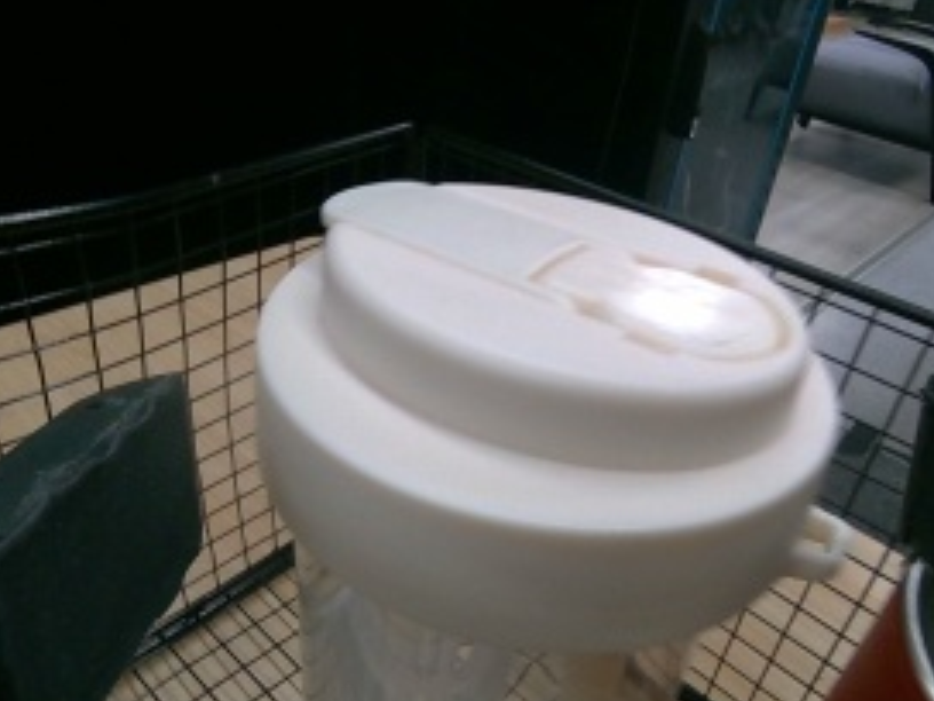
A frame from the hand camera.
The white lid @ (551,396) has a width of 73 millimetres.
